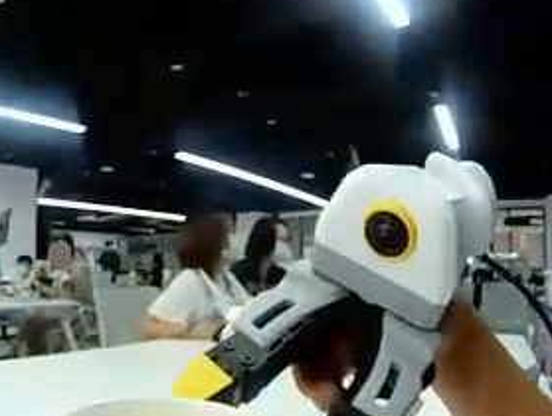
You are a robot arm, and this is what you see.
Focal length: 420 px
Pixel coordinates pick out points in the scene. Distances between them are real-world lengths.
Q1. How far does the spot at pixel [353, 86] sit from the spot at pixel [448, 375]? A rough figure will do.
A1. That's roughly 3.8 m.

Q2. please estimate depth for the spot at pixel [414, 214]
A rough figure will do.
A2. 0.2 m from the camera.

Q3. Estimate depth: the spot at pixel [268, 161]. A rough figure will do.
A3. That's 5.6 m.

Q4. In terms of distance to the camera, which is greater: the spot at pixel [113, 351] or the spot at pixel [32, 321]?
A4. The spot at pixel [32, 321] sits farther back.

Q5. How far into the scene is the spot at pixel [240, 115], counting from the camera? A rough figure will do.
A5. Roughly 4.3 m from the viewpoint.

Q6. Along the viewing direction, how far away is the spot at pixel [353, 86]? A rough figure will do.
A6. Depth: 3.7 m.

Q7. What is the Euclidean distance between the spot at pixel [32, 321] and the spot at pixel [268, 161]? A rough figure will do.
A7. Roughly 3.6 m in a straight line.

